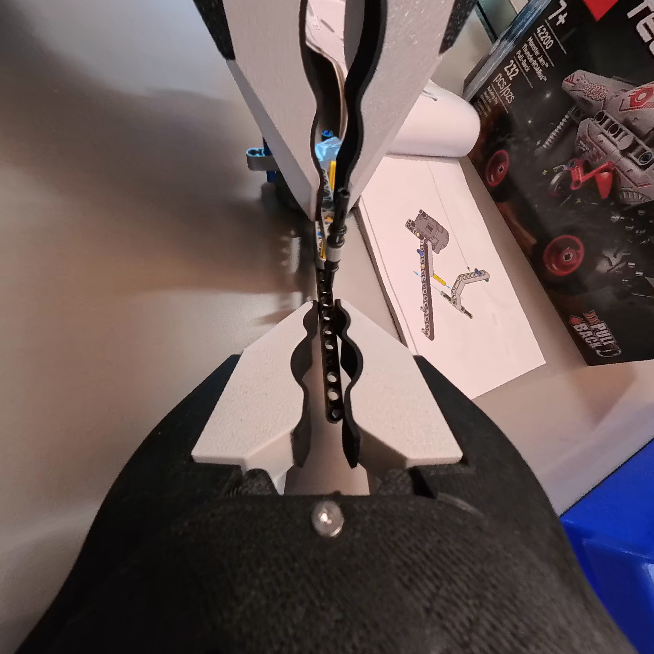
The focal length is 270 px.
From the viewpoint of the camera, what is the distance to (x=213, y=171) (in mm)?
166

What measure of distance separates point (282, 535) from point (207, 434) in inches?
1.24

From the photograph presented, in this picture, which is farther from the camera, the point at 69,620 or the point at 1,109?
the point at 1,109

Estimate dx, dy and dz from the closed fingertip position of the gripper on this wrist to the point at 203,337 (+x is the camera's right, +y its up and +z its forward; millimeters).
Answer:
(-63, -20, -13)

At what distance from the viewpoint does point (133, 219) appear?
0.467 feet

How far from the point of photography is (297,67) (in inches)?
3.08

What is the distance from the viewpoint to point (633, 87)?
17.2 cm

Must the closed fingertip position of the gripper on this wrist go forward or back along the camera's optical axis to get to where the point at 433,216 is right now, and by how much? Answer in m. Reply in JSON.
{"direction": "forward", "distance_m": 0.070}

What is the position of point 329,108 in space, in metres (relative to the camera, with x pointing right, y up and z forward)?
(0.002, 0.163, 0.204)

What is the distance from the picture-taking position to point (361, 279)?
18.5cm

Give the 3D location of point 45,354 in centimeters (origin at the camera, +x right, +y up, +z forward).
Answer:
(-11.8, -1.2, 11.5)

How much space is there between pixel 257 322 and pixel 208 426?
86 mm

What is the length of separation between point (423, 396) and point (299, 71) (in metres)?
0.100

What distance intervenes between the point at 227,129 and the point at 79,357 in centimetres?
15.8

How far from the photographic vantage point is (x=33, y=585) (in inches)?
3.83

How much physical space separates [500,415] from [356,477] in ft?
0.389

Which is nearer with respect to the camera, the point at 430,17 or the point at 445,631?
the point at 445,631

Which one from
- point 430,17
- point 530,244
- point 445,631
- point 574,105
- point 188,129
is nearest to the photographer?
point 445,631

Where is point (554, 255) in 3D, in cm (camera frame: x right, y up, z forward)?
(19.8, 6.2, 23.8)

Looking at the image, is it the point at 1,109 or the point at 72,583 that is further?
the point at 1,109

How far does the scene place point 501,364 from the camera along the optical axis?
0.207 meters

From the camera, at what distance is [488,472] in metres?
0.061

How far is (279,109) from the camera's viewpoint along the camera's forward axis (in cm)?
8.6

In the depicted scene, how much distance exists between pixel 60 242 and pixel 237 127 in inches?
4.87

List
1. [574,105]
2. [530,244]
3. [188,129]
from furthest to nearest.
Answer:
[530,244], [574,105], [188,129]

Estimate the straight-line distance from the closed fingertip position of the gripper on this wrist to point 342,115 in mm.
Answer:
133

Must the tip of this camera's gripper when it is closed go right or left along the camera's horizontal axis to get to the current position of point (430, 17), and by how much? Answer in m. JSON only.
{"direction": "right", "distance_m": 0.028}
